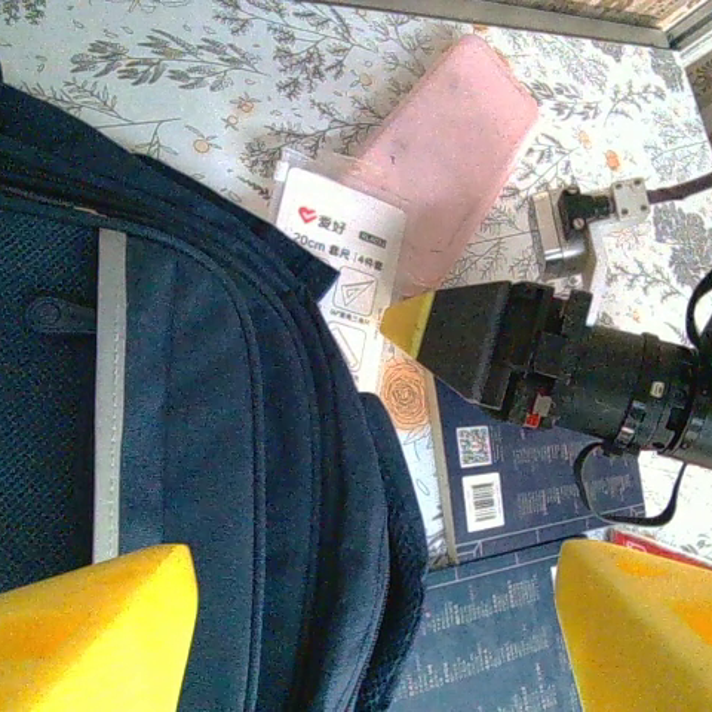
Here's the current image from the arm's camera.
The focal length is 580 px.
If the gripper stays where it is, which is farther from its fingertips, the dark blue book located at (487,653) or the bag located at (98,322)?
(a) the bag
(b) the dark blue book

b

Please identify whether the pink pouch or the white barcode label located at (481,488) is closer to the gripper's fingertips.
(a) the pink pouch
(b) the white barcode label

b

